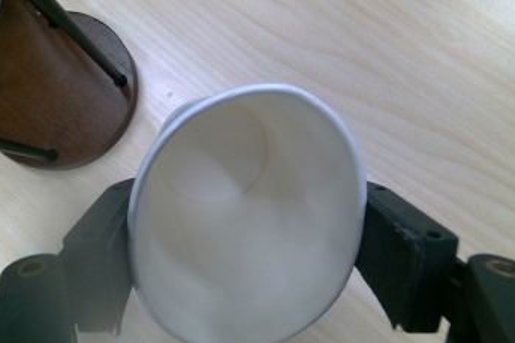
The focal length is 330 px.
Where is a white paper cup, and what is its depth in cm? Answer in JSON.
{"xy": [249, 195], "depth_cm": 16.0}
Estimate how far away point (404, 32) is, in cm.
20.5
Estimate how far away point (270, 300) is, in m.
0.095
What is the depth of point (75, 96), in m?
0.207
